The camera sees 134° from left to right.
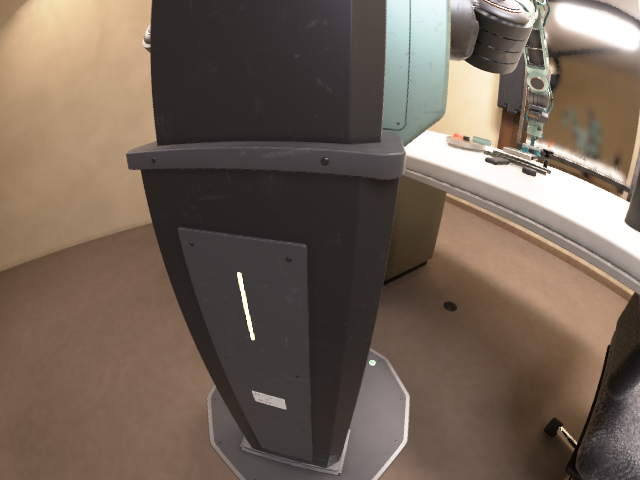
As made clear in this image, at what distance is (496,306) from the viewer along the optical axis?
4.232 ft

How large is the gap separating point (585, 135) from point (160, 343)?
9.350 ft

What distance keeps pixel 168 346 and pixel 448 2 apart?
54.85 inches

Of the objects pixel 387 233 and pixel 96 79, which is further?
pixel 96 79

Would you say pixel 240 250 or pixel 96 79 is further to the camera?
pixel 96 79

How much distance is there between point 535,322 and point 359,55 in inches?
64.88

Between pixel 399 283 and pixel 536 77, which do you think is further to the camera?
pixel 399 283

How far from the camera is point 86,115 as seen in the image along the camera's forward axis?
144.8 centimetres

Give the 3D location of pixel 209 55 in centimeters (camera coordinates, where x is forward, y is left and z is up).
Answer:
(15.0, 7.7, 12.8)

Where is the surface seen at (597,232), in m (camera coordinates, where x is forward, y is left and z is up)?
(0.347, -0.554, 0.015)

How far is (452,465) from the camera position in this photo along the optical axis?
61.5cm

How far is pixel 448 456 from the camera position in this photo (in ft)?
2.126

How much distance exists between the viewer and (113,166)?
176.2cm

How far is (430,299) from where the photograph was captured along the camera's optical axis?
1373 mm

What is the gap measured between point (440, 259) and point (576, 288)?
3.733 feet

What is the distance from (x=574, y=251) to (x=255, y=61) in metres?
0.627

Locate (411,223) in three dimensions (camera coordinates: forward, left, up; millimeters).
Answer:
(1338, -464, 84)

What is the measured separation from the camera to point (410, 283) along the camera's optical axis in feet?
4.914

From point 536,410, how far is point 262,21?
4.507ft

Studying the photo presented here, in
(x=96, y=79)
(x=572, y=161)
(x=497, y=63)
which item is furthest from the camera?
(x=96, y=79)

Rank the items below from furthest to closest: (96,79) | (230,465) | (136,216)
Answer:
(136,216), (96,79), (230,465)

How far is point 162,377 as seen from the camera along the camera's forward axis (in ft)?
2.965

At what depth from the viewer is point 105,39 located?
124.6cm
